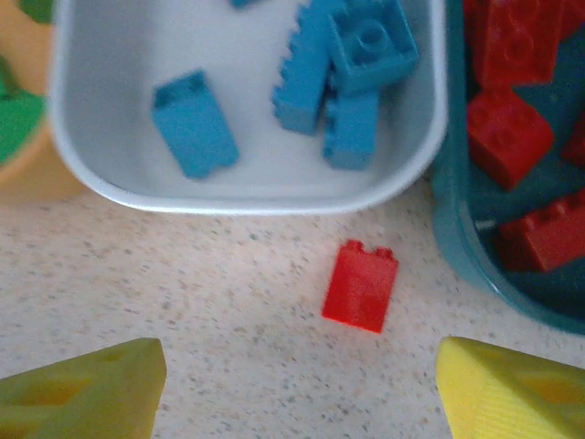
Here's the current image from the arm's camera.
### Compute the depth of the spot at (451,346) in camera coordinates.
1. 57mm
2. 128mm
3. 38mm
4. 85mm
4

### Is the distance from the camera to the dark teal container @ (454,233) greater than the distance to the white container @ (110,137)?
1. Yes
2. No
2

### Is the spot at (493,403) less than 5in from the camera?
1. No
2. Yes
2

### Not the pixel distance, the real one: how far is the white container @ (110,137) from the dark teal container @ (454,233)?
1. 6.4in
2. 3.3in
1

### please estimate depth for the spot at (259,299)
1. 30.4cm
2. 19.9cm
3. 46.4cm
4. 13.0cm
2

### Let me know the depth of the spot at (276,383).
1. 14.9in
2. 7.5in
2

